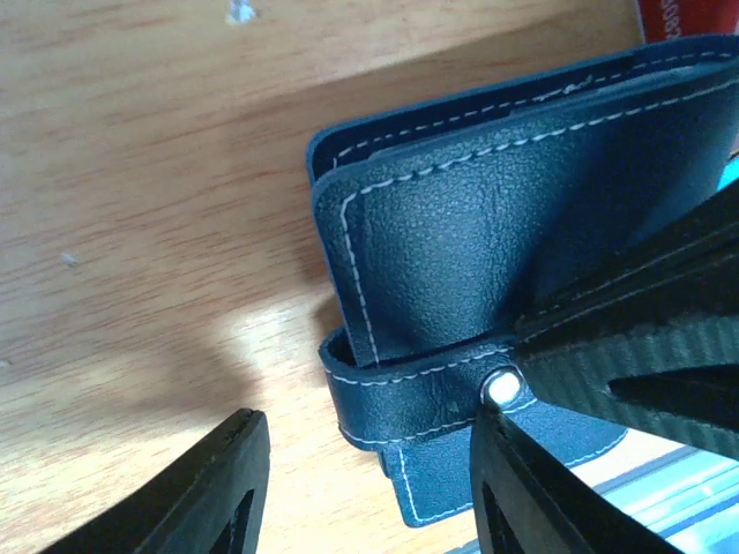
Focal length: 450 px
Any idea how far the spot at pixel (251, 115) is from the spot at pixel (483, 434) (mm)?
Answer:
67 mm.
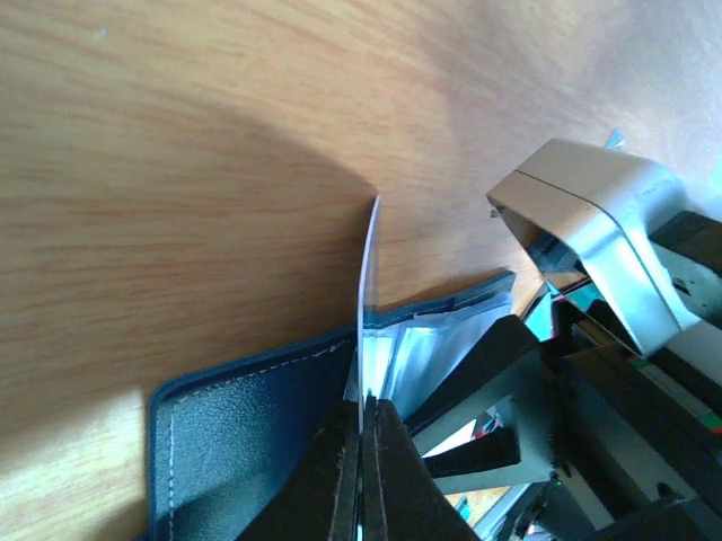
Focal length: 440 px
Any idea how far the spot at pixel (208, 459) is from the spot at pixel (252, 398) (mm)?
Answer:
17 mm.
